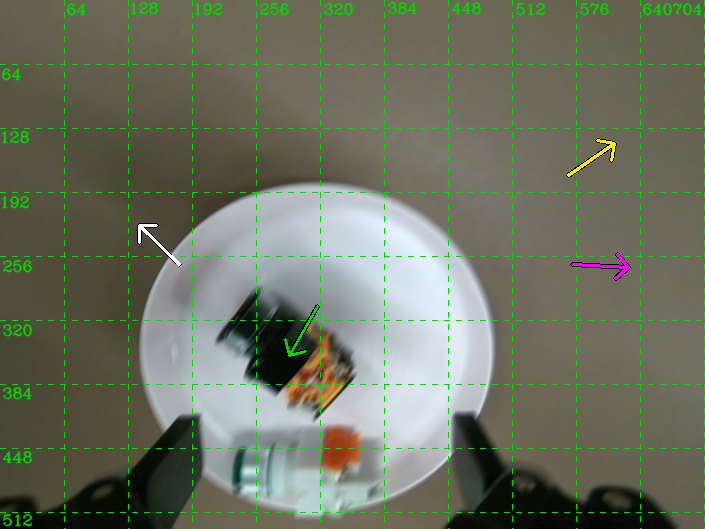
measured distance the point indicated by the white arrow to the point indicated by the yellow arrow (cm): 25.3
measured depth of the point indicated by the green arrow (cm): 20.9
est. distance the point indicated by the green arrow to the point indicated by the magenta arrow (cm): 19.1
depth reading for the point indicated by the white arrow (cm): 22.5
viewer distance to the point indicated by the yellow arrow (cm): 22.1
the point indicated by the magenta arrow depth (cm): 23.5
